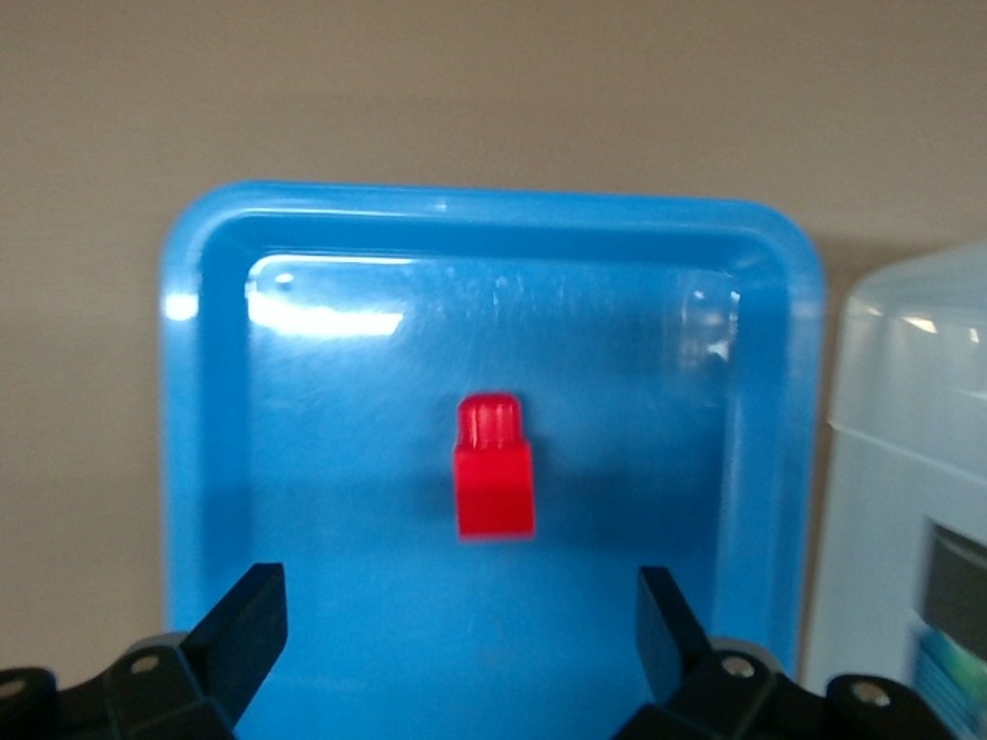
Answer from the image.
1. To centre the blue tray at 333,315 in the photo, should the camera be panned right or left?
left
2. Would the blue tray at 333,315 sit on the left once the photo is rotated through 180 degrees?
no
